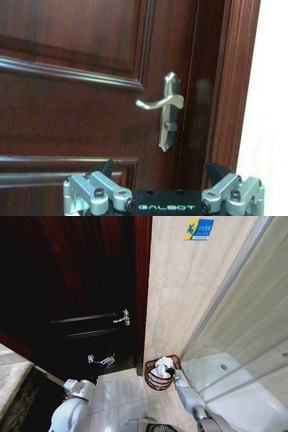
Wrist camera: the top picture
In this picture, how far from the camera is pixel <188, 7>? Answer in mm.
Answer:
The depth is 494 mm.
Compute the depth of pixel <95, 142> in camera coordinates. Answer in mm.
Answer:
Maybe 459 mm.
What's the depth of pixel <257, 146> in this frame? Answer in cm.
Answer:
Maybe 50.3 cm.
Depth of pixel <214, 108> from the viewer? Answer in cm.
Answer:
I'd say 43.9 cm.
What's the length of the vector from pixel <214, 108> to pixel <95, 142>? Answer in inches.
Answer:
They're about 10.5 in apart.
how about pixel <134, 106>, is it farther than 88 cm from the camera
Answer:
No
